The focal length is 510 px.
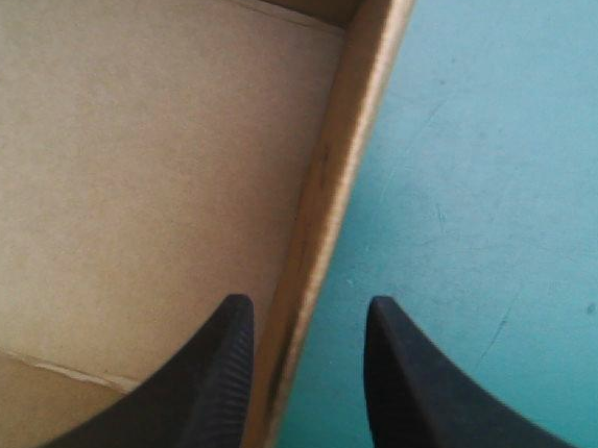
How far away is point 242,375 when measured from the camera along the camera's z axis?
107mm

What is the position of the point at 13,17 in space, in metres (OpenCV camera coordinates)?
(-0.111, -0.080, 0.199)

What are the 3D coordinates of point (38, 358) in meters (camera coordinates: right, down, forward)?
(-0.112, 0.058, 0.227)

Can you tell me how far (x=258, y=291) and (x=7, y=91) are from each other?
0.421 feet

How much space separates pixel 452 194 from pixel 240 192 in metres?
0.088

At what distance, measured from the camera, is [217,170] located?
0.211 meters

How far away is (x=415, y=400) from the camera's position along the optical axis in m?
0.079

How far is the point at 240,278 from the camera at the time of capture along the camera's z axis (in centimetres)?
21.9

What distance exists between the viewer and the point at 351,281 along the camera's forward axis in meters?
0.221

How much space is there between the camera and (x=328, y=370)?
0.229 m

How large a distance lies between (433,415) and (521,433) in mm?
11

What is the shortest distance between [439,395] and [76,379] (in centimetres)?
19.2

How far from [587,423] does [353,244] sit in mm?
131

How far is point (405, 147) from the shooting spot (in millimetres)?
213

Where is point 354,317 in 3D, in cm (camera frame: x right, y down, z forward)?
(2.4, 4.0, 22.4)

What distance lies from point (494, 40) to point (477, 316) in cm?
11.5

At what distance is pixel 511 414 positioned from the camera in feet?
0.250

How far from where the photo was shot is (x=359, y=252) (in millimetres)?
219
